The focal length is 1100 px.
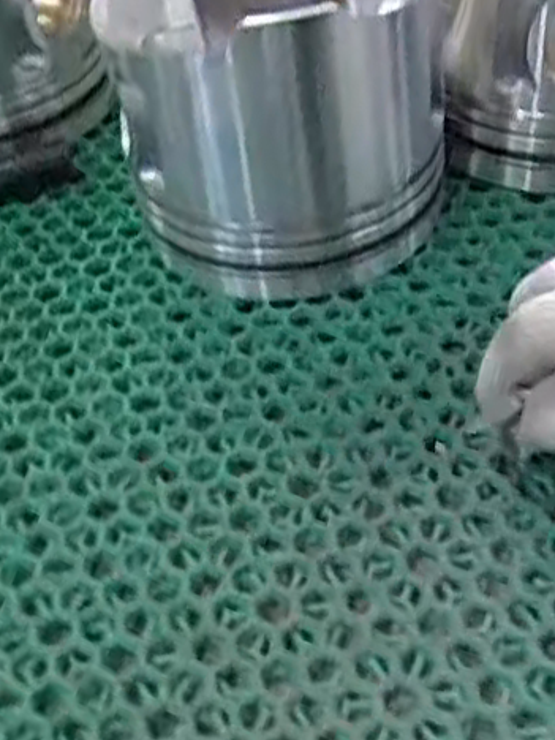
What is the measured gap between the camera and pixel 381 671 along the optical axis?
10.95 inches

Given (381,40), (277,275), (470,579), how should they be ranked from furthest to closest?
(277,275)
(381,40)
(470,579)

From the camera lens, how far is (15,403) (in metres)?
0.36

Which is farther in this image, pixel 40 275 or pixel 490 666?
pixel 40 275

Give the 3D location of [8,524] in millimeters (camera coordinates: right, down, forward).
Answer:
(-79, 45, 322)

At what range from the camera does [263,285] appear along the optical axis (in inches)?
14.86

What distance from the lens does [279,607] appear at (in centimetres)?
29.4

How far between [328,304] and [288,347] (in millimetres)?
23

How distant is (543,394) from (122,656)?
0.13 meters

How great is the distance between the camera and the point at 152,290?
0.39m

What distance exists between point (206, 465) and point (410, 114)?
0.438 feet

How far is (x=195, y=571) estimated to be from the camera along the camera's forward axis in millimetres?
305

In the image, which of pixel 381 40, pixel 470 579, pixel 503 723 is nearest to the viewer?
pixel 503 723

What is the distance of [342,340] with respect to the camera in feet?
1.19

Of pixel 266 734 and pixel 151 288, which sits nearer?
pixel 266 734

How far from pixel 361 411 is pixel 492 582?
7.3 cm

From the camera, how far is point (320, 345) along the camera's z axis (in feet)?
1.19

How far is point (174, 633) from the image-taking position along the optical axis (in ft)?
0.96

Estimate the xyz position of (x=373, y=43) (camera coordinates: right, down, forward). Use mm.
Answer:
(29, -98, 339)

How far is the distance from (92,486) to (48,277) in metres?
0.10

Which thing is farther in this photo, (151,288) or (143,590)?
(151,288)

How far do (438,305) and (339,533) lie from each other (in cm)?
9.9

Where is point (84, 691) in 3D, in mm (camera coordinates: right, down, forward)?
(-50, 84, 282)
